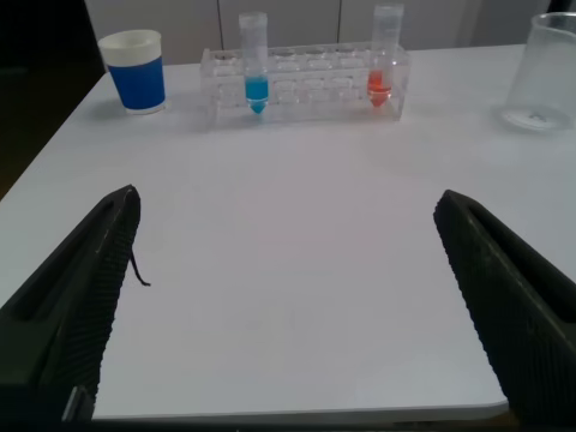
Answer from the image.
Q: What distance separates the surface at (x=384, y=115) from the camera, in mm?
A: 487 mm
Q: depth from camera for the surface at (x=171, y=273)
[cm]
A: 29.3 cm
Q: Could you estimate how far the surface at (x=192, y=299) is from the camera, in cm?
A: 27.5 cm
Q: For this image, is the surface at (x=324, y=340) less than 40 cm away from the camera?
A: Yes
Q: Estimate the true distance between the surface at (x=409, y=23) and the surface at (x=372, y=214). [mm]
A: 1017 mm
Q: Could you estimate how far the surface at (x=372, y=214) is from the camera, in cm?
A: 34.8 cm
